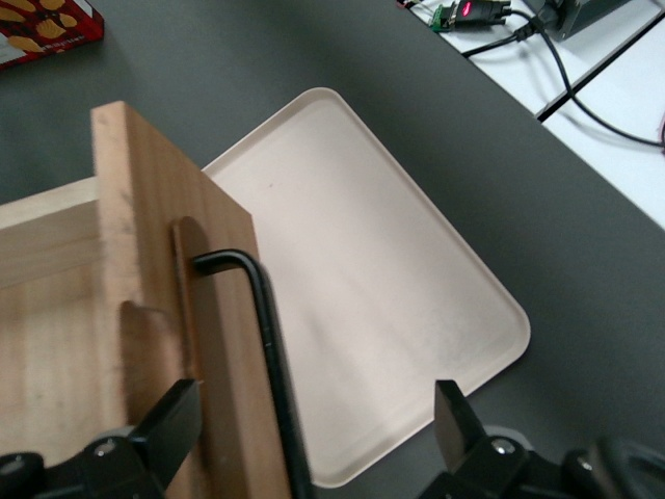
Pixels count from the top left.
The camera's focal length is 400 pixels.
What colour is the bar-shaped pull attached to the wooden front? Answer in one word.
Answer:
Black
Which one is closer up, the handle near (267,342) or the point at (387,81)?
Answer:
The handle near (267,342), I think.
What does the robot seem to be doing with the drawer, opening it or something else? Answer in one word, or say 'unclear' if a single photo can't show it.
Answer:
Unclear
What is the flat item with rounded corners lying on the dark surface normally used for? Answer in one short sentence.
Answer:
It is a tray, normally used for carrying or holding things such as food and dishes.
